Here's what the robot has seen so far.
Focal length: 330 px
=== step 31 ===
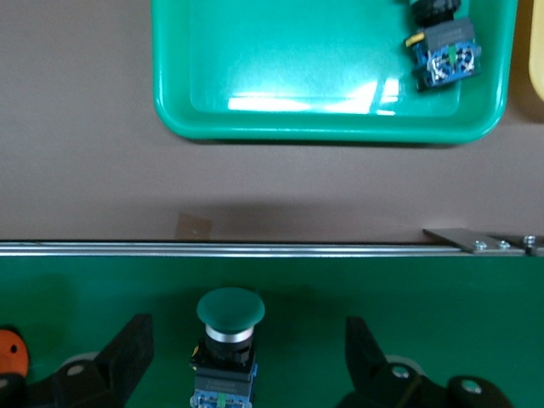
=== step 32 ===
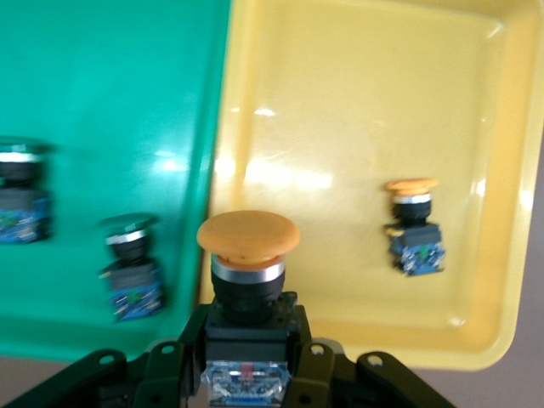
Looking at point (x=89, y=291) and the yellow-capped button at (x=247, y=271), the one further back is point (x=89, y=291).
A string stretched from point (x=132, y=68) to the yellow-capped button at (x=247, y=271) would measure 23.0 centimetres.
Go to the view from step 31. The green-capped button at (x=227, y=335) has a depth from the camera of 17.9 centimetres.
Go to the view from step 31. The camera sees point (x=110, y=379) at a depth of 11.2 centimetres.
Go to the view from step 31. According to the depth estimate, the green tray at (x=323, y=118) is 25.1 centimetres from the camera.
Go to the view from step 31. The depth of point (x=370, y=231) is 26.9 centimetres.
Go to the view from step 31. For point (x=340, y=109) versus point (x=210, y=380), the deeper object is point (x=340, y=109).
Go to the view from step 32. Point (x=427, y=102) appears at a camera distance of 29.2 centimetres.
